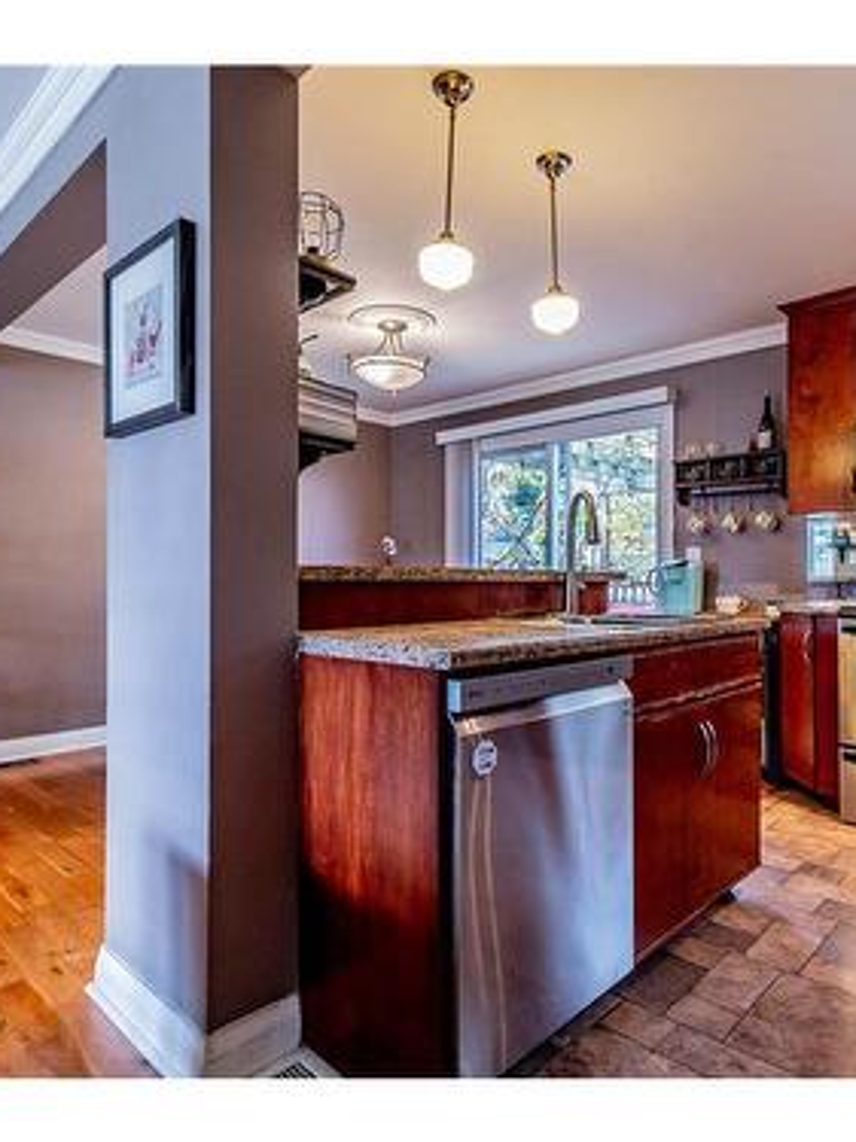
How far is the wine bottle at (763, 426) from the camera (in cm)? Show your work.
Endpoints: (771, 395), (760, 451)
True size ≈ 31.0 cm
Apparent size = √((771 − 760)² + (451 − 395)²) = 57 px
Focal length ≈ 730 px
Distance from the camera = focal length × true size ÷ apparent size = 730 × 31.0 ÷ 57 = 397.0 cm
